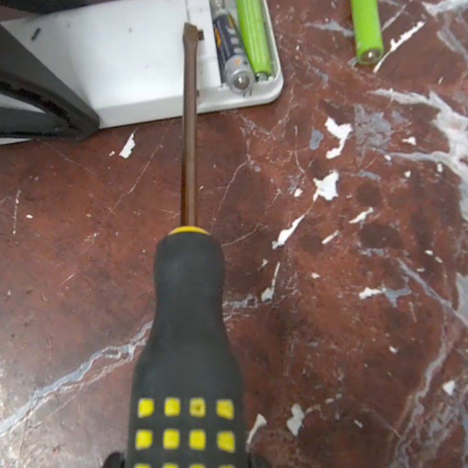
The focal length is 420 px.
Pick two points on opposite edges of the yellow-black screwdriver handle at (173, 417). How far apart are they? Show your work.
Physical size ≈ 2.0 cm
Edges: (130, 419), (241, 414)
Apparent size = √((241 - 130)² + (419 - 414)²) = 111 px
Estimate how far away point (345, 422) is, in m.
0.14
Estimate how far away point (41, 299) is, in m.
0.17
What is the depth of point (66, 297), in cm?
16.4
